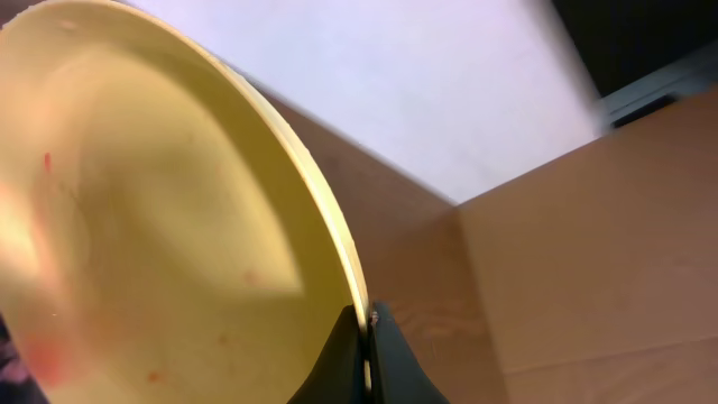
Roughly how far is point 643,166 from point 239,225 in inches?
33.33

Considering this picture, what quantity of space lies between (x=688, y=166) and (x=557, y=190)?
0.222m

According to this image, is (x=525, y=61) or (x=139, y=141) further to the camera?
(x=525, y=61)

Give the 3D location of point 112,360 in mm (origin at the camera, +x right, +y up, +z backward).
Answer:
(-108, -71, -161)

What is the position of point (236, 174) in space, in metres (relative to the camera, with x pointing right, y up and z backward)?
(-0.040, 0.009, -0.122)

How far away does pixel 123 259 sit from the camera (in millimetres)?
151

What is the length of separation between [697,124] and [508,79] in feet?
1.269

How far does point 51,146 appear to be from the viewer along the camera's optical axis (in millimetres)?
145

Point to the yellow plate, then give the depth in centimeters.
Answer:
(168, 225), 13.8 centimeters

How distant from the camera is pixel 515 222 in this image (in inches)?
33.64

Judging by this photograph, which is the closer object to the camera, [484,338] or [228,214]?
[228,214]

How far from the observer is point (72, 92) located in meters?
0.133

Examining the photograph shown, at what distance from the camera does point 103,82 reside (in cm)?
12.8

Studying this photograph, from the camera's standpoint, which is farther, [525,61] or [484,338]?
[484,338]

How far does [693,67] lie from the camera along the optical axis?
0.641 m

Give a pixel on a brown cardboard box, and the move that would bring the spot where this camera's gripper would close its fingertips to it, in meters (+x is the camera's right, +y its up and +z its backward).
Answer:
(606, 235), offset (0.499, -0.034, -0.624)

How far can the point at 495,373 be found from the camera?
75.2cm

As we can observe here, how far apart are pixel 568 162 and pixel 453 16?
485mm

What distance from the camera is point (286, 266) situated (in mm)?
120
